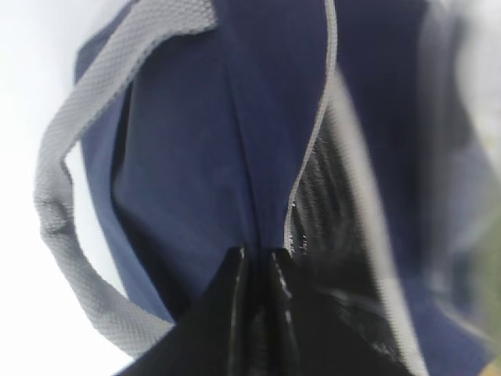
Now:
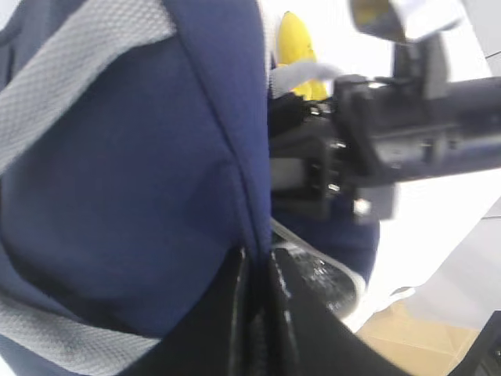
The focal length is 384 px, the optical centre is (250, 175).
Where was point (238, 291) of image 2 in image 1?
on the gripper
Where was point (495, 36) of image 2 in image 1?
out of view
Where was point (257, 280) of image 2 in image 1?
on the gripper
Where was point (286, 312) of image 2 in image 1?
on the gripper
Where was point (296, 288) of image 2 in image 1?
on the gripper
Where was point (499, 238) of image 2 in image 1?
out of view
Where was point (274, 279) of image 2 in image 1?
on the gripper
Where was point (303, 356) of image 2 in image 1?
on the gripper
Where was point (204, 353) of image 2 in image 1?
on the gripper
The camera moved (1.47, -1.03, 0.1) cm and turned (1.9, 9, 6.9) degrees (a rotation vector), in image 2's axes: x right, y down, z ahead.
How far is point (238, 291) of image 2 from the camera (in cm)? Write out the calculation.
Match in image 1: it moves with the camera, so can't triangulate
Estimated depth ≈ 9.0 cm
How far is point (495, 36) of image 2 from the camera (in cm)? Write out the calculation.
Match in image 1: out of view, so can't triangulate
Estimated depth ≈ 68.7 cm
